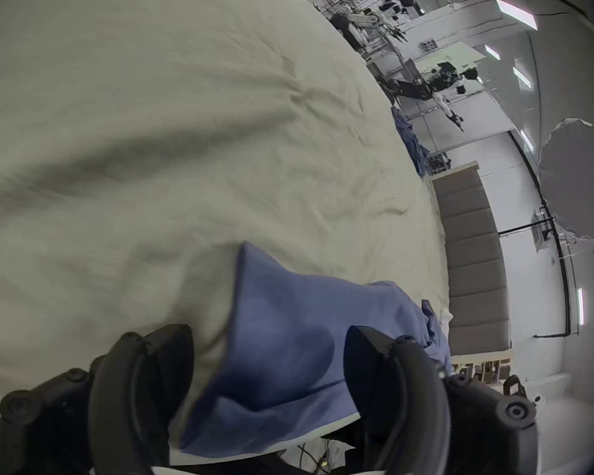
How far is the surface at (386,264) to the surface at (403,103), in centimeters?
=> 429.6
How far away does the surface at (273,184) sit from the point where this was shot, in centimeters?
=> 15.6
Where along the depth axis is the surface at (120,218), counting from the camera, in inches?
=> 3.0
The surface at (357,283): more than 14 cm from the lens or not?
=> yes
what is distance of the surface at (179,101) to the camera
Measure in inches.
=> 4.2
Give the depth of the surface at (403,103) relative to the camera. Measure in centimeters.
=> 331.6
